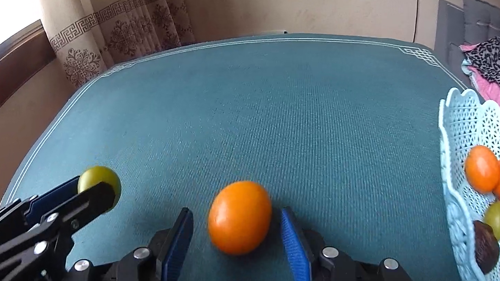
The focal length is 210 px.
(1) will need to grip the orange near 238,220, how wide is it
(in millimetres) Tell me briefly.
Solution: 34 millimeters wide.
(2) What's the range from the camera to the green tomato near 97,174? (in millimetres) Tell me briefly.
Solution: The depth is 124 millimeters.
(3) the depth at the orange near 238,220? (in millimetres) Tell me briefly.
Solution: Estimated at 107 millimeters.
